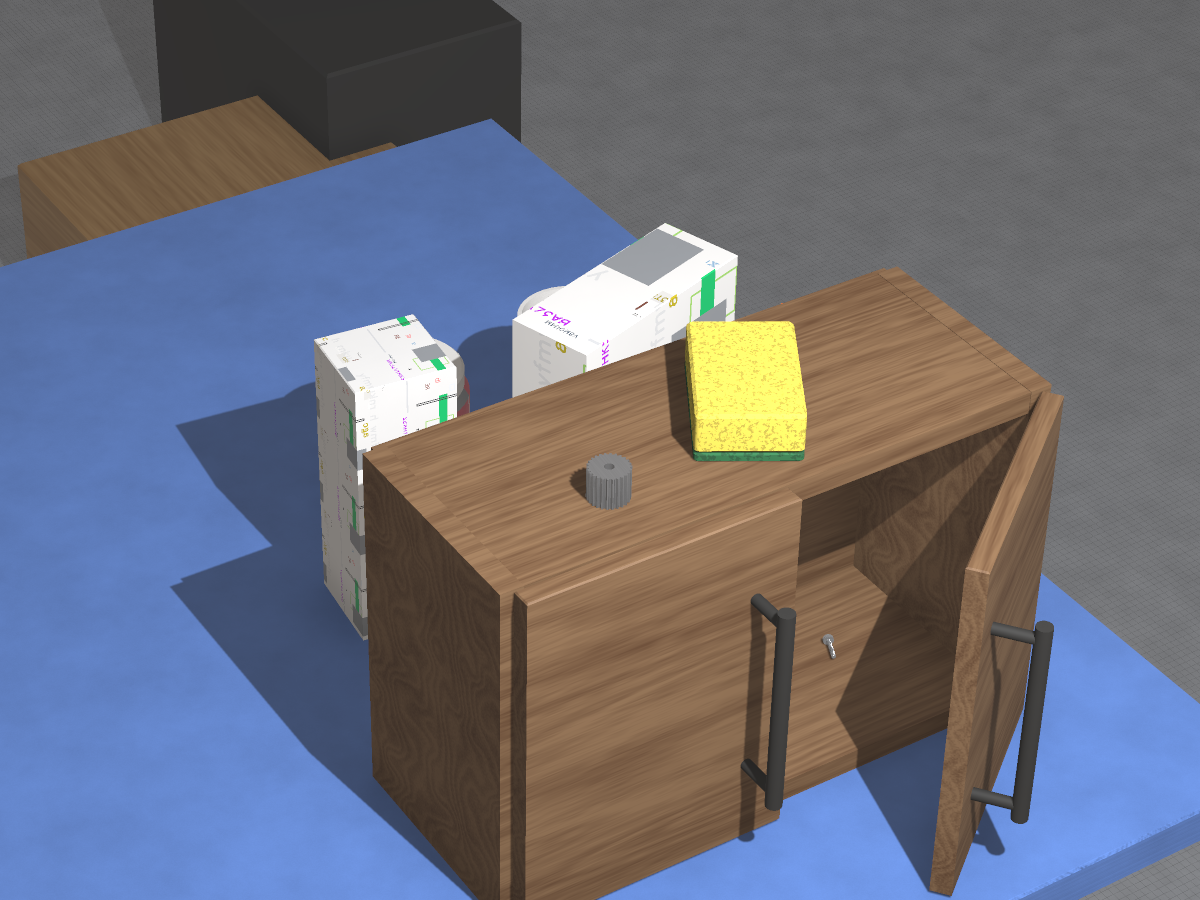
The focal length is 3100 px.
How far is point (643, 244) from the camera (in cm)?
203.8
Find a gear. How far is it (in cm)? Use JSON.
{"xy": [608, 481], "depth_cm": 175.6}
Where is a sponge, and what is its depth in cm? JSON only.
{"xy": [745, 391], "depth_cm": 180.9}
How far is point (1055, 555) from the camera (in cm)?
353.2
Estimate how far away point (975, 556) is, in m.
1.74
